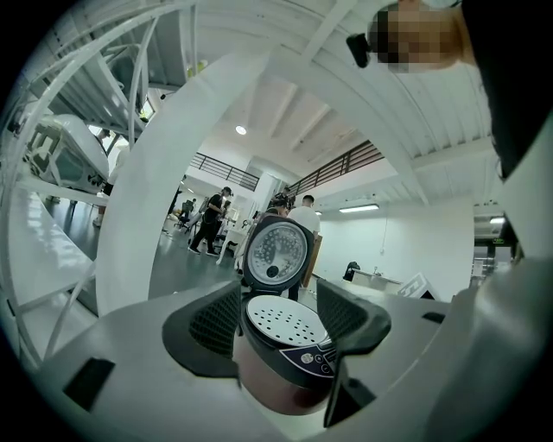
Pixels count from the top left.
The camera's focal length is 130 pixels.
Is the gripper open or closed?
The gripper is open.

Depth of the surface at [309, 124] from the viewer? Use a full sentence.
The depth of the surface at [309, 124] is 5.05 meters.

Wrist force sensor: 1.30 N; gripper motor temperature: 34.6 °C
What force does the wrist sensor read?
1.30 N

Based on this photo, what's the distance between the raised lid at [276, 251] and the surface at [164, 281]? Use a full sentence.
The raised lid at [276, 251] and the surface at [164, 281] are 1.64 meters apart.

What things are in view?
Rice cooker, gripper fingers, people, railing, ceiling lights, white walls

For the surface at [347, 229] and the raised lid at [276, 251], which is farther from the camera? Use a full sentence.
In terms of distance to the camera, between the surface at [347, 229] and the raised lid at [276, 251] the larger belongs to the surface at [347, 229].

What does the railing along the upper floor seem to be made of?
The railing seems to be made of dark metal.

